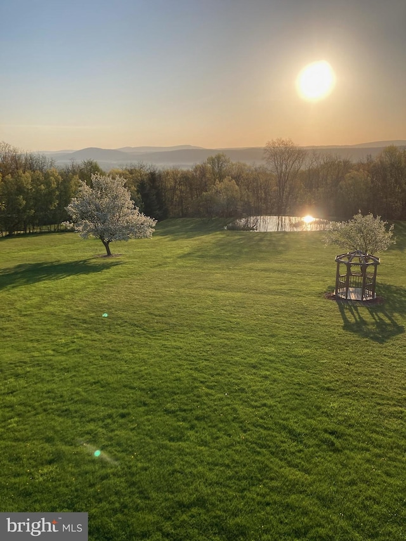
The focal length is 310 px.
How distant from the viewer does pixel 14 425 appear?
10.7 metres

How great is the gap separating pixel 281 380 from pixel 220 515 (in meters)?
6.19

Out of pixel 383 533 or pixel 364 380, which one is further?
pixel 364 380

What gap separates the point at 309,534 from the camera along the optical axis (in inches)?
287

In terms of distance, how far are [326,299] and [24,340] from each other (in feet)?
65.1

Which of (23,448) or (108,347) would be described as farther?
(108,347)

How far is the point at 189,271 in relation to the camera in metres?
32.3

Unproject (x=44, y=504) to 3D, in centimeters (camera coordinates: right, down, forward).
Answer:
(-400, 592, 794)

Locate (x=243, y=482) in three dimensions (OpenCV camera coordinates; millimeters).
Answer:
(1107, 5734, 8500)

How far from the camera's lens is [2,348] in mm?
15969

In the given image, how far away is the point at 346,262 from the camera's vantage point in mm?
23688

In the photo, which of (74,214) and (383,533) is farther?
(74,214)

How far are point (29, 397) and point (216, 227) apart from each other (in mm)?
61871

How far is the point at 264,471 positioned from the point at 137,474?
3.55 m

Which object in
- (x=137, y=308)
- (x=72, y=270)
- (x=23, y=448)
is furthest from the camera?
(x=72, y=270)

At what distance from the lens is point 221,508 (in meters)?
7.88

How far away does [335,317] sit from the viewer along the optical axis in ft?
65.3

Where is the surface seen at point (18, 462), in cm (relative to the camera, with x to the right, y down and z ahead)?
(-545, 564, 925)

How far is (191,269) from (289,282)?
10472 millimetres

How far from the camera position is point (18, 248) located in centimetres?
4756

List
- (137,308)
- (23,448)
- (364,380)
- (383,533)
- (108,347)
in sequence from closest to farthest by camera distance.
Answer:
(383,533) < (23,448) < (364,380) < (108,347) < (137,308)

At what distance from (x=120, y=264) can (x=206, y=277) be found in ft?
36.0

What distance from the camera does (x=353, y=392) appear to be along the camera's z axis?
1230cm
